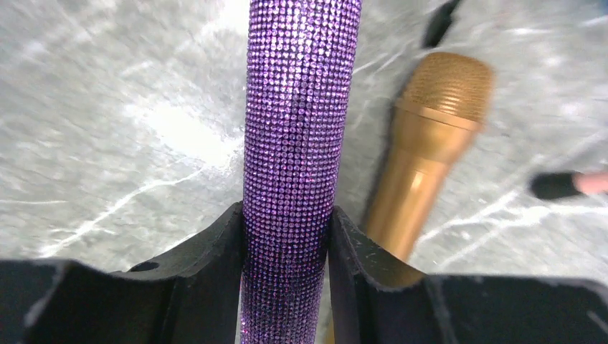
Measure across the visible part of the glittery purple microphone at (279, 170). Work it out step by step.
True size ~ 3.6 cm
Opposite edges: (244, 169), (337, 173)
Size in pixels = sqrt((337 - 244)**2 + (173 - 169)**2) = 93 px
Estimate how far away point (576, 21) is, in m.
0.193
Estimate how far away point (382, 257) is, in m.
0.084
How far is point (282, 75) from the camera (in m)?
0.101
